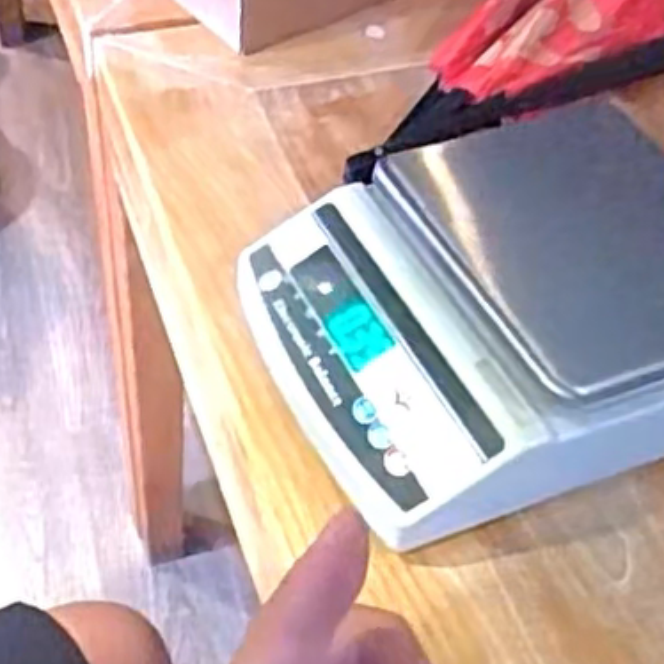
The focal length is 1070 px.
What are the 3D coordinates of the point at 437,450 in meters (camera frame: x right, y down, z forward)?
(0.047, 0.053, 0.484)

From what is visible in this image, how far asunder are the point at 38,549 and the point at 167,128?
76.5 centimetres

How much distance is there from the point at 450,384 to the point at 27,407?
1033mm

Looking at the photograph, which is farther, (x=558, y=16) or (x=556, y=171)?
(x=558, y=16)

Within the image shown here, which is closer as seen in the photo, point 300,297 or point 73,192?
point 300,297

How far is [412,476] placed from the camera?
18.95 inches

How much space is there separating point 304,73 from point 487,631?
1.391 ft

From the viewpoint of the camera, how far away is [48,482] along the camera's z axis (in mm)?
1347

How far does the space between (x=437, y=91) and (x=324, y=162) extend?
9.2cm

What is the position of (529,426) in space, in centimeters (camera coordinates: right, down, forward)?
(8.6, 4.2, 47.6)

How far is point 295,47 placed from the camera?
0.773 metres

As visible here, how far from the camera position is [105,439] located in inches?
54.39

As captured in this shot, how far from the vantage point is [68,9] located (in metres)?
0.821

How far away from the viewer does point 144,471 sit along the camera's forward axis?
1350 millimetres

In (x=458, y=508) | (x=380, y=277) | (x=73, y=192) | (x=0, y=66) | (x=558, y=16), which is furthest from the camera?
(x=0, y=66)

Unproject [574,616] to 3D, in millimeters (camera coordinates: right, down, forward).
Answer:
(108, 128, 484)

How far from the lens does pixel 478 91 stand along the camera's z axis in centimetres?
71.0

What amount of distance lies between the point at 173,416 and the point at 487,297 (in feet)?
3.041

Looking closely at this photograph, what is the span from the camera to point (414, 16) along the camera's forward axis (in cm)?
80.8

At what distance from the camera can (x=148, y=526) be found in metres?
1.308

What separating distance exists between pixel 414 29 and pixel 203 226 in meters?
0.260

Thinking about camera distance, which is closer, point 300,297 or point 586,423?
point 586,423

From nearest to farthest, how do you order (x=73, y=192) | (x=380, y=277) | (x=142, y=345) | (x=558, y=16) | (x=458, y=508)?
(x=458, y=508) < (x=380, y=277) < (x=558, y=16) < (x=142, y=345) < (x=73, y=192)
